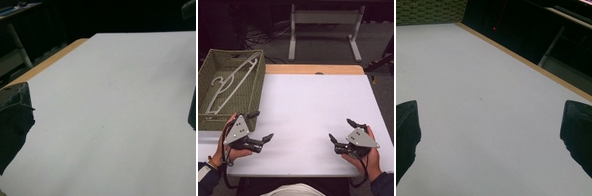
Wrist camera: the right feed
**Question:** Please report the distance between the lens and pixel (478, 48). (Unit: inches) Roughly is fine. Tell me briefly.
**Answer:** Seen from the camera, pixel (478, 48) lies at a depth of 17 inches.

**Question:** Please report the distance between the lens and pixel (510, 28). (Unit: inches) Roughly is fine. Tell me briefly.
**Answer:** Seen from the camera, pixel (510, 28) lies at a depth of 75 inches.

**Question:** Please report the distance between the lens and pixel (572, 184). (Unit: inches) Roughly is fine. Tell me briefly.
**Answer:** Seen from the camera, pixel (572, 184) lies at a depth of 8 inches.

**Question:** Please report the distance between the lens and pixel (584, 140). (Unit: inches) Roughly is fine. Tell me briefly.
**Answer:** Seen from the camera, pixel (584, 140) lies at a depth of 3 inches.

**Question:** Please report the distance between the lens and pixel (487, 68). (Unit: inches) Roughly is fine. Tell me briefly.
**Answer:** Seen from the camera, pixel (487, 68) lies at a depth of 14 inches.

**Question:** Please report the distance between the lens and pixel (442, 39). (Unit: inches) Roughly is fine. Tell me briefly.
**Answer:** Seen from the camera, pixel (442, 39) lies at a depth of 15 inches.

